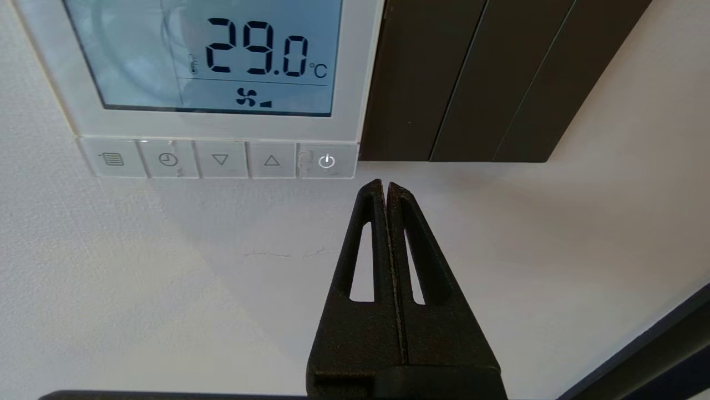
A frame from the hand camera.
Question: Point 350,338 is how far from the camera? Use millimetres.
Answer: 73 mm

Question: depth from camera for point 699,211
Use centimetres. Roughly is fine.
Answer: 22 cm

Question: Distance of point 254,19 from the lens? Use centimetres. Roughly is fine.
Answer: 9 cm

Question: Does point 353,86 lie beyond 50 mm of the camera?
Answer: yep

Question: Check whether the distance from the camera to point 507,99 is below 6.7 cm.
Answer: nope

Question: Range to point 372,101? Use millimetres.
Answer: 117 mm

